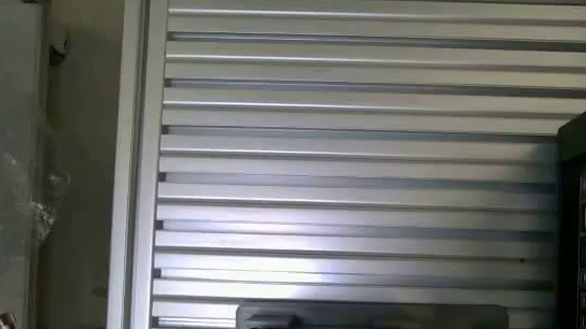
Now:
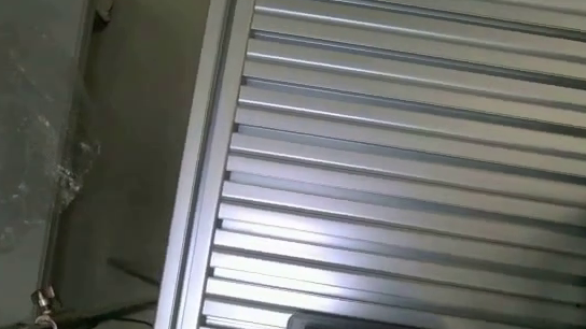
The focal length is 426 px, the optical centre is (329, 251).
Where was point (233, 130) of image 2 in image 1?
[162, 132]
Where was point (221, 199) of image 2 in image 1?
[158, 201]
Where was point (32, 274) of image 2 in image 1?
[16, 312]
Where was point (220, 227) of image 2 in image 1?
[161, 228]
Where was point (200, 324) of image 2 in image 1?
[152, 325]
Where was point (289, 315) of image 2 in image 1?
[237, 306]
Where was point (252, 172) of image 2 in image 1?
[186, 171]
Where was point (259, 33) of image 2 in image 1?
[177, 35]
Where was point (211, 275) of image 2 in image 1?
[158, 277]
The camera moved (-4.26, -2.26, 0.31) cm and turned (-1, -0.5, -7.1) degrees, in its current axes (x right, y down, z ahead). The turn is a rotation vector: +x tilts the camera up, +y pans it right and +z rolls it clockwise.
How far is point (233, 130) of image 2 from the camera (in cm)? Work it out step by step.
Match in image 1: (162, 132)
Lens distortion: small
Corrected for the turn = (162, 132) rotated by (1, 0.5, 7.1) degrees = (182, 105)
Shift in x = 182 - 233 = -51 px
Pixels from centre = 182 - 329 = -147 px
Depth = (focal length * move right - pixels from centre * move ahead) / shift = (426 * (-4.26) - (-147) * 0.31) / (-51) = (-1814.76 - (-45.57)) / (-51) = -1769.19 / (-51) = 34.7 cm
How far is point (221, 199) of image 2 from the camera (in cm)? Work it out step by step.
Match in image 1: (158, 201)
Lens distortion: small
Corrected for the turn = (158, 201) rotated by (1, 0.5, 7.1) degrees = (170, 173)
Shift in x = 170 - 221 = -51 px
Pixels from centre = 170 - 329 = -159 px
Depth = (focal length * move right - pixels from centre * move ahead) / shift = (426 * (-4.26) - (-159) * 0.31) / (-51) = (-1814.76 - (-49.29)) / (-51) = -1765.47 / (-51) = 34.6 cm
